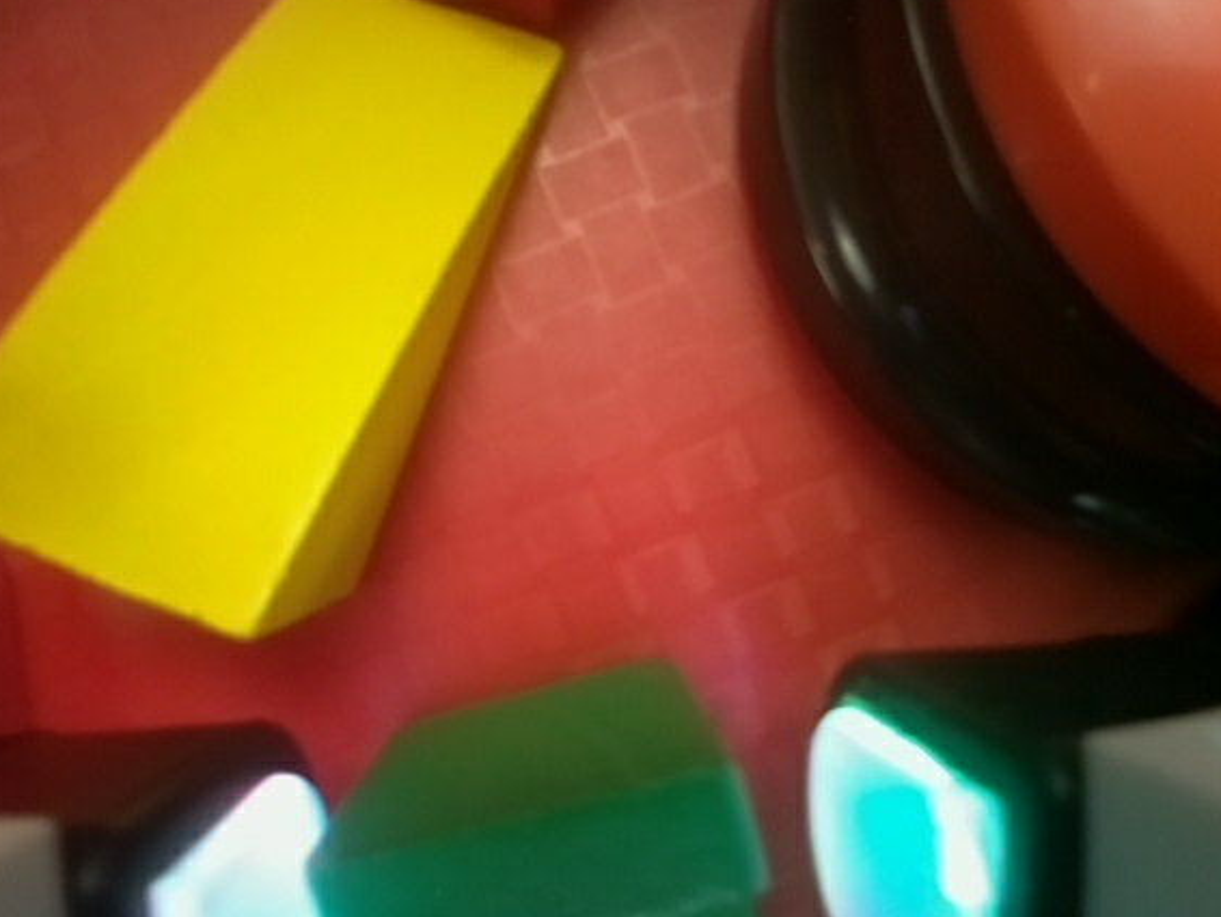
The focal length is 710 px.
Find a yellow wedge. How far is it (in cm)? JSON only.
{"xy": [240, 309], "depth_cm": 5.6}
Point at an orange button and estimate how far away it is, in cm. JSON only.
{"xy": [1125, 180], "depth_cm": 4.1}
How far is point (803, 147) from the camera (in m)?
0.06
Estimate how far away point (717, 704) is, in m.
0.07
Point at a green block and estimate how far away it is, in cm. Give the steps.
Location: (553, 859)
Opposite edges: (326, 841), (758, 841)
Size in pixels = 758 − 326 = 432 px
Real size ≈ 3.0 cm
Depth = focal length × real size / size in pixels = 710 × 3.0 / 432 = 4.9 cm
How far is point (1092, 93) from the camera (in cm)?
4.0
